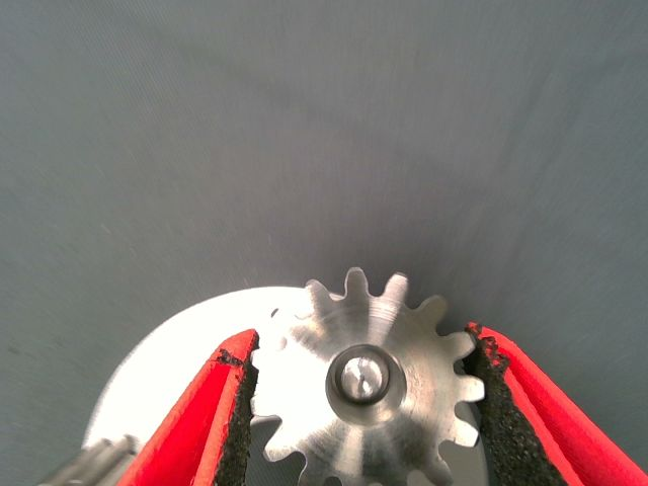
1. How far away from the viewer does the spot at <623, 38> sit? [cm] Format: JSON
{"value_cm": 14}
2. How far is the larger gear at pixel <367, 379> from where the picture was taken? [cm] Format: JSON
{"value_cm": 8}
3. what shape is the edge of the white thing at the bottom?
curved, like part of a circle
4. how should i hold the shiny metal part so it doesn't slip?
grip it firmly on opposite sides of its outer edge and keep it level.
5. What's the depth of the spot at <428, 140> in this frame? [cm] Format: JSON
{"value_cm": 14}
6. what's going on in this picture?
a metal gear is held between two red and black gripper fingers, above a white object on a dark grey surface.
